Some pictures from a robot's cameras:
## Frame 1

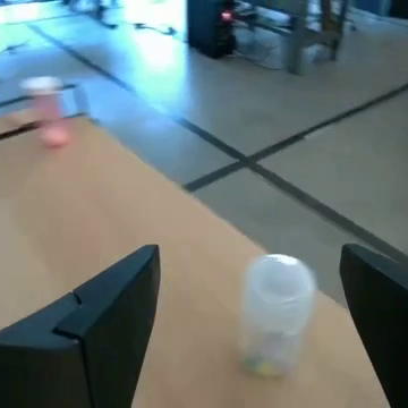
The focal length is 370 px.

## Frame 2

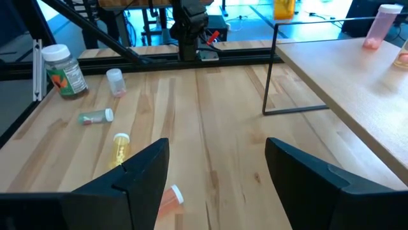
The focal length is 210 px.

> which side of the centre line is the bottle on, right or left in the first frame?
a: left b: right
b
